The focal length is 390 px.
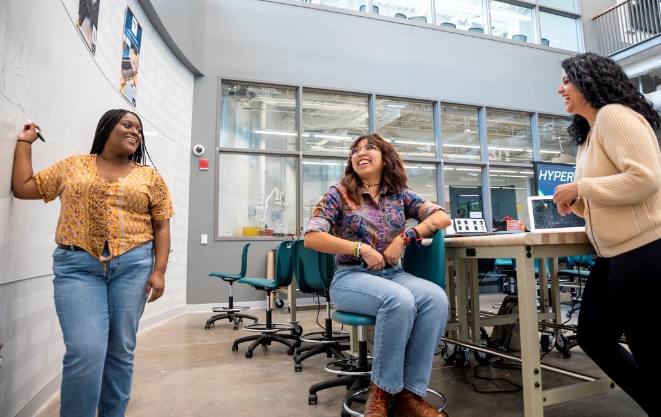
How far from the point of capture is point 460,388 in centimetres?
184

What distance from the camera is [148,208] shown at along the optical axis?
1.38m

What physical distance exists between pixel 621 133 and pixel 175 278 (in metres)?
4.15

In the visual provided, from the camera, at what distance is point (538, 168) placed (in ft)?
7.09

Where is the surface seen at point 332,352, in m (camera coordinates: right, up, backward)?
(0.01, -0.88, -2.37)

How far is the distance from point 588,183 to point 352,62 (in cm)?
478

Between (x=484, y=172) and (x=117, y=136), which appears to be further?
(x=484, y=172)

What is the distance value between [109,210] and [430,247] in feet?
3.96

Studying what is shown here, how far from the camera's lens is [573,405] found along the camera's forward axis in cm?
164

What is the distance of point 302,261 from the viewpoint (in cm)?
253

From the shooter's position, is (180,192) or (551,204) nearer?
(551,204)

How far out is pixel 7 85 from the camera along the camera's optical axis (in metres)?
1.30

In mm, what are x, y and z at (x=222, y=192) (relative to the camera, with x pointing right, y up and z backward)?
(-1353, 198, -4832)

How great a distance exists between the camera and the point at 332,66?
17.6ft

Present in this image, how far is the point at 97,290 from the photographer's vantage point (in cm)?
122

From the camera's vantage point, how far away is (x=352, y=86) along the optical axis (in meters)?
5.42

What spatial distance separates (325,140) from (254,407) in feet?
13.5

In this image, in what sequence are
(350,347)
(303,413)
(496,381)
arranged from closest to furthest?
(303,413) < (496,381) < (350,347)

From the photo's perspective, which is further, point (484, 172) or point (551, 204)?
point (484, 172)

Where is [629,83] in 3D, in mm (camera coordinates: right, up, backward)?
(951, 397, -1227)

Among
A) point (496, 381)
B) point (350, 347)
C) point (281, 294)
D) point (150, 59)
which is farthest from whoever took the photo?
point (281, 294)

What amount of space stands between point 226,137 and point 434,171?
3062 millimetres

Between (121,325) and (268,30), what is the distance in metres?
4.78
